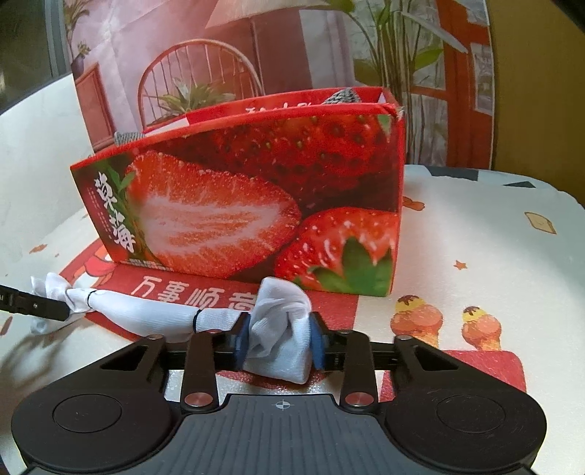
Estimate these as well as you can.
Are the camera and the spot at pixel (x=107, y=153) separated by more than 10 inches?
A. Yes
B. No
B. No

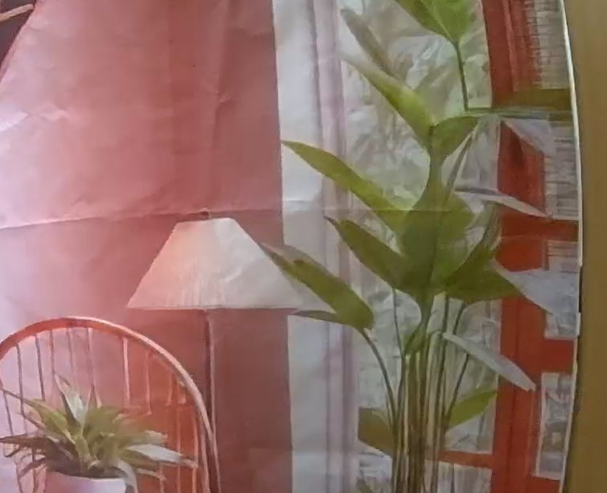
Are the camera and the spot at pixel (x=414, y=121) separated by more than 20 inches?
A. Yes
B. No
A. Yes

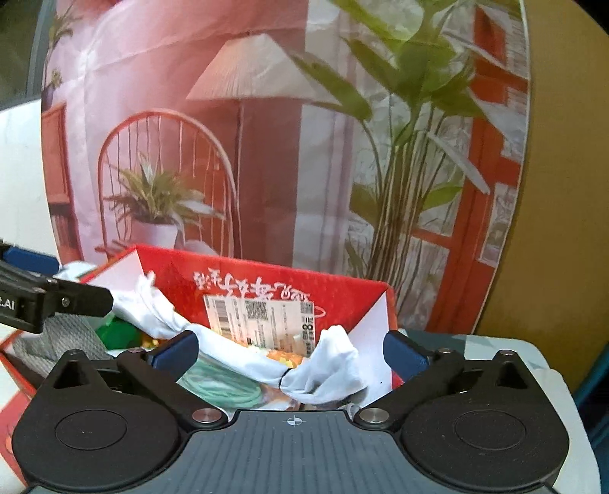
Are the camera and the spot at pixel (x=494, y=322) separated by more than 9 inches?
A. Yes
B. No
A. Yes

